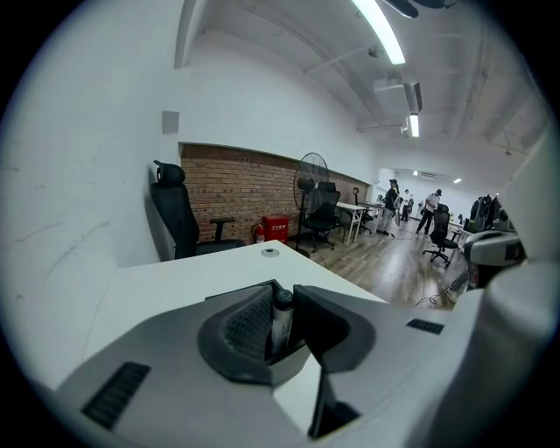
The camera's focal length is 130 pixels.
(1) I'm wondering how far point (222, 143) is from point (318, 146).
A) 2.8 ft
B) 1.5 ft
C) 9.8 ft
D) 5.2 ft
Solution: D)
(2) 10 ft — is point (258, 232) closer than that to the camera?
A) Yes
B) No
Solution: A)
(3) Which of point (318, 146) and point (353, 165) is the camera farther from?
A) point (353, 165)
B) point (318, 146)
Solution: A)
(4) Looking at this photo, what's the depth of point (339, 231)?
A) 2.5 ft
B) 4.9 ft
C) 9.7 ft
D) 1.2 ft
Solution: C)
